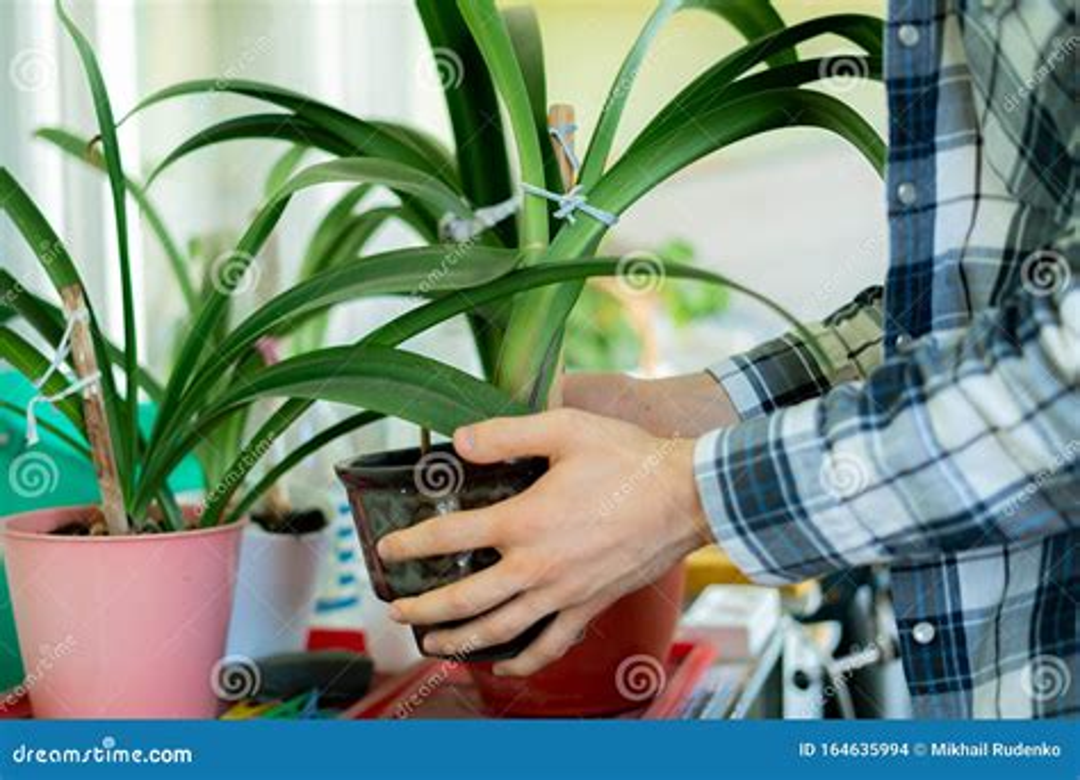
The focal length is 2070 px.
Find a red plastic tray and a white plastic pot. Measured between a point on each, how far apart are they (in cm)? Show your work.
Red plastic tray: at (465, 701), depth ≈ 155.3 cm
White plastic pot: at (274, 591), depth ≈ 160.8 cm
Gap across the image ≈ 16.9 cm
Depth gap = 160.8 − 155.3 = 5.5 cm
Total distance = √(gap across the image² + depth gap²) = √(16.9² + 5.5²) = 17.8 cm
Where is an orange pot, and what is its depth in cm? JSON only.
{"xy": [598, 662], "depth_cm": 145.6}
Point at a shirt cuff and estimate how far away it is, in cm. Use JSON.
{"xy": [721, 514], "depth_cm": 121.0}
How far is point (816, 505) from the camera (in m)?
1.188
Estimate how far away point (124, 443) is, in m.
1.377
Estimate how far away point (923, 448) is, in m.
1.156
